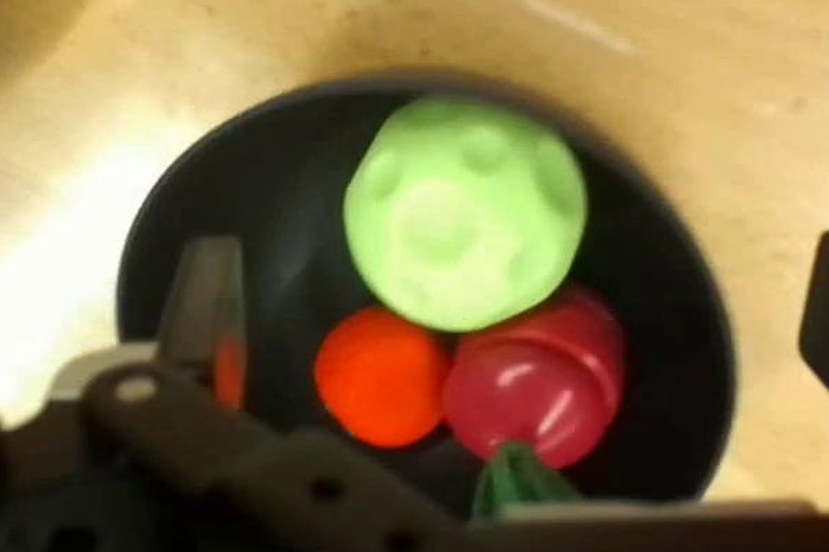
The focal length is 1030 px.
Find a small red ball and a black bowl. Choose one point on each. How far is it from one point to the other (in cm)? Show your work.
Small red ball: pixel (380, 376), depth: about 30.9 cm
Black bowl: pixel (709, 296), depth: about 25.4 cm
Offset across the image: about 8.5 cm
Depth offset = 30.9 - 25.4 = 5.5 cm
Straight-line distance = sqrt(offset across the image^2 + depth offset^2) = sqrt(8.5^2 + 5.5^2) = 10.1 cm
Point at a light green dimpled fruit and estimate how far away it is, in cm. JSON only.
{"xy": [463, 214], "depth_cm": 25.3}
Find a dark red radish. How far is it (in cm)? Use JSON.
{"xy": [534, 383], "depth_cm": 28.5}
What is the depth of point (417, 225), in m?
0.258
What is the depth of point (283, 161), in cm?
31.1
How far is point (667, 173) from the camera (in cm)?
30.1
